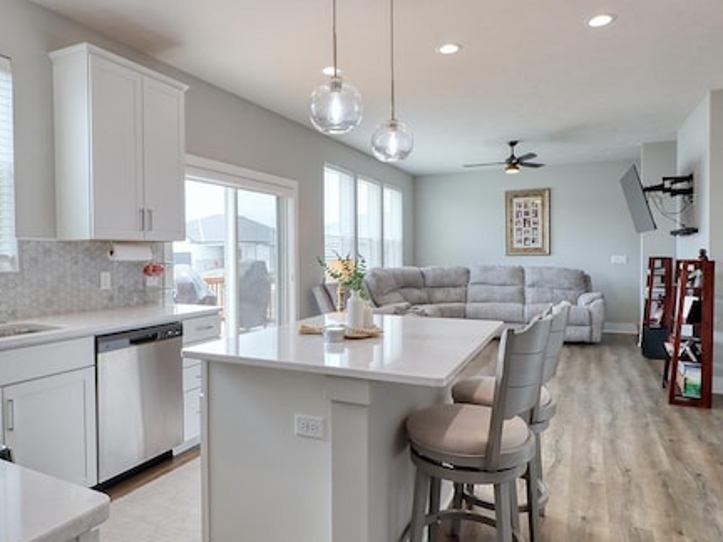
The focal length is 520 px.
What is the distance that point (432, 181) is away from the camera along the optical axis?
9.55 metres

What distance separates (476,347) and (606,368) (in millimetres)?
4495

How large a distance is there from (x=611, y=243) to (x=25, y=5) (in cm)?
818

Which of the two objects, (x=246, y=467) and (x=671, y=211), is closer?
(x=246, y=467)

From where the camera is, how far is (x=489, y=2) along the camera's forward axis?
10.00 ft

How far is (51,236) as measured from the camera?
9.82 feet

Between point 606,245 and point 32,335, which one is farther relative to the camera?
point 606,245

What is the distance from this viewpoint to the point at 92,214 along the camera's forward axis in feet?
9.48

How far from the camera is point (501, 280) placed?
8323 mm

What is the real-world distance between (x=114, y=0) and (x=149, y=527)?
2.85m

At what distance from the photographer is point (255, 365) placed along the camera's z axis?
1.85 m

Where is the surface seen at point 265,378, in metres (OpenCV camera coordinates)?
(-0.37, 0.41, 1.93)

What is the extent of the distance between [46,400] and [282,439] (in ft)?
4.25

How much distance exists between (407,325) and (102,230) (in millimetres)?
1845

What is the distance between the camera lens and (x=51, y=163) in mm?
2991

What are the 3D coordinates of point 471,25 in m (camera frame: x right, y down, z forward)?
(0.69, -1.56, 3.34)

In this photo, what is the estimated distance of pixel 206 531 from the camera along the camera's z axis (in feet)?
6.83

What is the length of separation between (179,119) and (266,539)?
2.75 meters

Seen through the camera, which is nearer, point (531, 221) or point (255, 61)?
point (255, 61)

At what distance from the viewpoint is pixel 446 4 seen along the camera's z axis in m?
3.04

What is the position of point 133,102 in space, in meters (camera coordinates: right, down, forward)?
(-1.41, -1.04, 3.13)

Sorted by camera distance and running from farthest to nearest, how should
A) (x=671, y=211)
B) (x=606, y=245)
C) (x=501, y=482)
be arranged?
(x=606, y=245), (x=671, y=211), (x=501, y=482)

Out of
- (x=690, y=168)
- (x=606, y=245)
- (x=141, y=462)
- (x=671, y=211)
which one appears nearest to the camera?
(x=141, y=462)
